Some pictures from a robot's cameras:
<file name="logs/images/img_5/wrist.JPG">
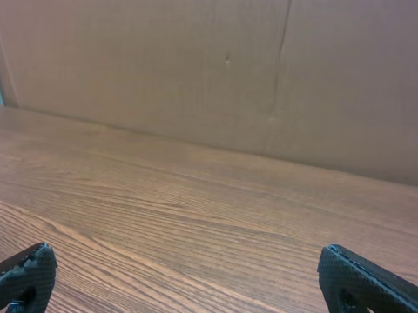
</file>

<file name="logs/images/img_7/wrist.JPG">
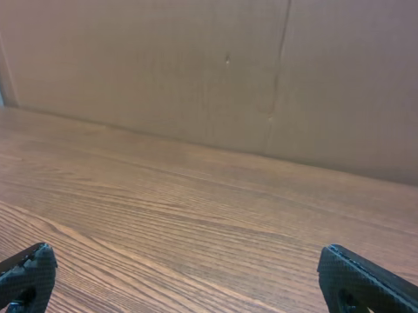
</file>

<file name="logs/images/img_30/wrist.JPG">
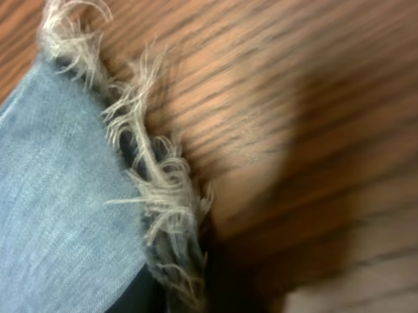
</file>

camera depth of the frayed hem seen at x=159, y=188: 3.8 inches.
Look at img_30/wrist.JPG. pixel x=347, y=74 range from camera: 3.0 inches.
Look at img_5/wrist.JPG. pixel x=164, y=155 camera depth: 24.3 inches.
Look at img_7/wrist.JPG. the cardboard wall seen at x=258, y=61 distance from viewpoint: 21.7 inches.
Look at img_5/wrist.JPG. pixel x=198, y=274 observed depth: 12.8 inches.
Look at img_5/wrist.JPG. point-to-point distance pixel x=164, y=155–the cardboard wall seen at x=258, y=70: 10.4 inches.
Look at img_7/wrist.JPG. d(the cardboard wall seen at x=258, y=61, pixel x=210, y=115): 6.3 inches.
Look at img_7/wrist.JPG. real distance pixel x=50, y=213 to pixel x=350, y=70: 21.5 inches.
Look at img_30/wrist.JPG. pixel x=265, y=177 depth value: 3.4 inches.
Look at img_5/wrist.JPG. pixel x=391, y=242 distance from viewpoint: 15.9 inches.
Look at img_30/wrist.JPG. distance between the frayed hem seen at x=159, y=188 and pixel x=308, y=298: 2.3 inches.
